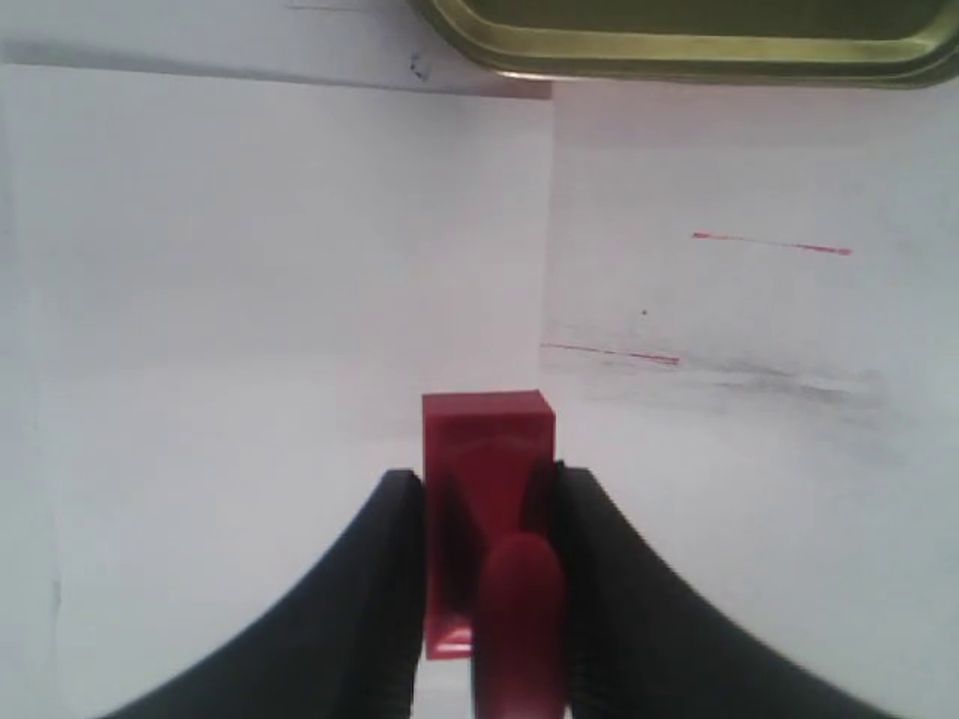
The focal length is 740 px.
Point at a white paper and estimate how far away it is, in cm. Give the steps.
Position in the image: (264, 262)
Edges: (39, 392), (537, 344)
Apparent size = sqrt((537 - 39)**2 + (392 - 344)**2) = 500 px
Real size ~ 11.1 cm
Distance = focal length * real size / apparent size = 740 * 11.1 / 500 = 16.4 cm
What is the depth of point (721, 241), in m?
0.172
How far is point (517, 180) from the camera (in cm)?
16.2
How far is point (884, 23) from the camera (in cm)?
16.3
